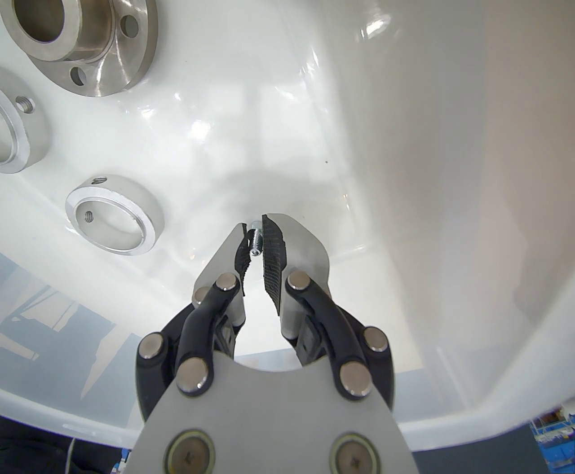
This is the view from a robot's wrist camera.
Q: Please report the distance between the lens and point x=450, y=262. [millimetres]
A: 147 mm
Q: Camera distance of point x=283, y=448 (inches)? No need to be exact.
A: 2 in
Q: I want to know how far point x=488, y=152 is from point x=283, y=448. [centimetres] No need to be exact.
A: 15 cm
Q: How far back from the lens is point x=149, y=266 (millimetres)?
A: 163 mm
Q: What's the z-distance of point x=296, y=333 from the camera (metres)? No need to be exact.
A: 0.09 m
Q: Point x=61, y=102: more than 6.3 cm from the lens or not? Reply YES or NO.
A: YES
